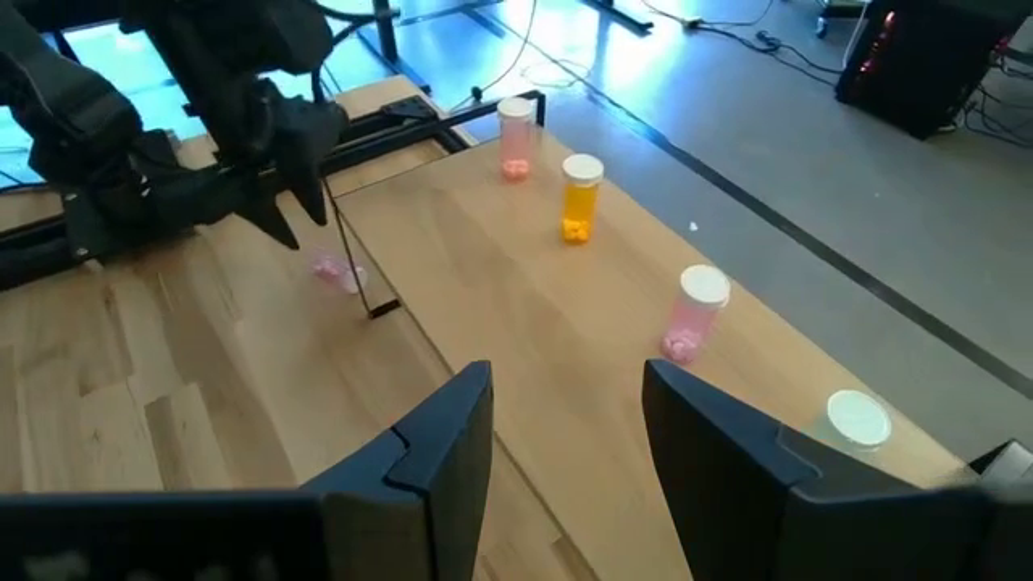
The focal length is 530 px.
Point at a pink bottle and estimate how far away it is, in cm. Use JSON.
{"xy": [704, 292], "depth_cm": 27.3}
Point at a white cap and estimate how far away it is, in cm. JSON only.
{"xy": [583, 168], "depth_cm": 33.8}
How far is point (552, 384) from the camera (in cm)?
30.4
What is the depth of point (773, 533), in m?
0.062
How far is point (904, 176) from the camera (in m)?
2.078
